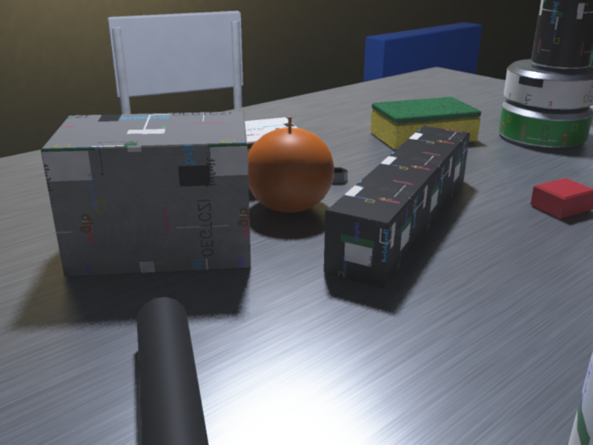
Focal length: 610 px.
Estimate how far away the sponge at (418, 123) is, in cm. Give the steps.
True span: about 10.7 cm
Opposite edges: (370, 127), (480, 118)
Span in pixels = sqrt((480 - 370)^2 + (127 - 118)^2) = 110 px
Distance from the camera = focal length * true span / span in pixels = 610 * 10.7 / 110 = 59.3 cm
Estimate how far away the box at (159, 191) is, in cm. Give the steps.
True span: about 11.3 cm
Opposite edges: (49, 197), (247, 187)
Span in pixels = sqrt((247 - 49)^2 + (197 - 187)^2) = 198 px
Distance from the camera = focal length * true span / span in pixels = 610 * 11.3 / 198 = 34.8 cm
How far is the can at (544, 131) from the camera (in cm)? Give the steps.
True span: about 3.5 cm
Opposite edges: (543, 148), (546, 111)
Span in pixels = sqrt((546 - 543)^2 + (148 - 111)^2) = 37 px
Distance from the camera = focal length * true span / span in pixels = 610 * 3.5 / 37 = 57.7 cm
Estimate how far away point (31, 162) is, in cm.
55.4
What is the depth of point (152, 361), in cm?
26.4
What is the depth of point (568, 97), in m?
0.57
